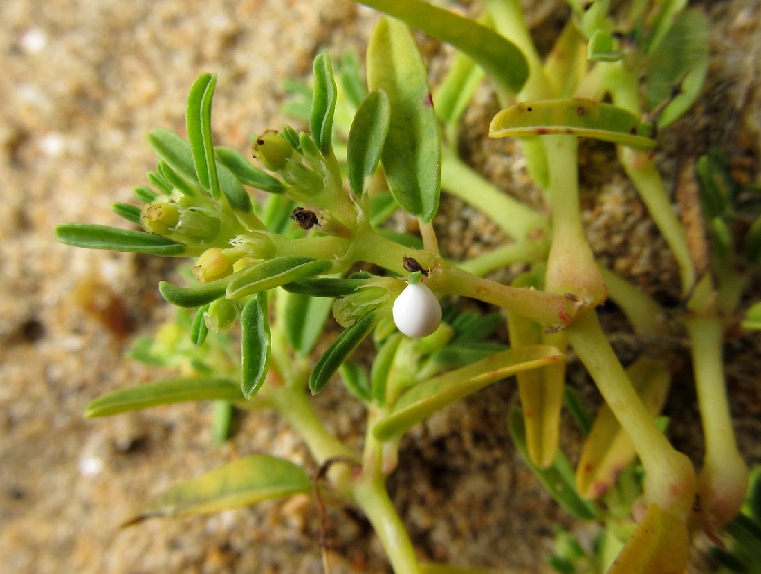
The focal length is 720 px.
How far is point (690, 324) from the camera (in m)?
0.04
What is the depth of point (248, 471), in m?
0.04
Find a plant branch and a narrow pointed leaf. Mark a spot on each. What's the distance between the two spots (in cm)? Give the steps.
Plant branch: at (634, 419), depth ≈ 3.3 cm
Narrow pointed leaf: at (406, 119), depth ≈ 3.3 cm
Gap in the image plane ≈ 1.8 cm
Depth gap = 3.3 - 3.3 = 0.0 cm
Distance = √(gap in the image plane² + depth gap²) = √(1.8² + 0.0²) = 1.8 cm
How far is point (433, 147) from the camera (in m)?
0.03
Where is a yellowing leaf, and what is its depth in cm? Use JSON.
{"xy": [459, 386], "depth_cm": 3.2}
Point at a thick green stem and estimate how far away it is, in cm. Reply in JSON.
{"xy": [465, 282], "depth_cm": 3.1}
